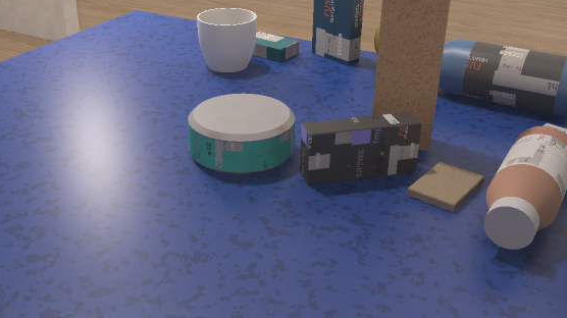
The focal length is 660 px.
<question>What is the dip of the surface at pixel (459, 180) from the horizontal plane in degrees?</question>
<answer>0°</answer>
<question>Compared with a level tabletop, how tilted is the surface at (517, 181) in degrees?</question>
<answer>26°</answer>
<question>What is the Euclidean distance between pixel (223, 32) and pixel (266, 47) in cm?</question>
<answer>7.5 cm</answer>
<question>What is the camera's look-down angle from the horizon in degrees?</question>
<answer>29°</answer>
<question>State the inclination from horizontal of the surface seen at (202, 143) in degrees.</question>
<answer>90°</answer>
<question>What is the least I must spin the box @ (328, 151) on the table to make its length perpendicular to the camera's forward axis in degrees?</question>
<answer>15°</answer>
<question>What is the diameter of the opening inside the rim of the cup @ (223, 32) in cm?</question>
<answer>5.9 cm</answer>
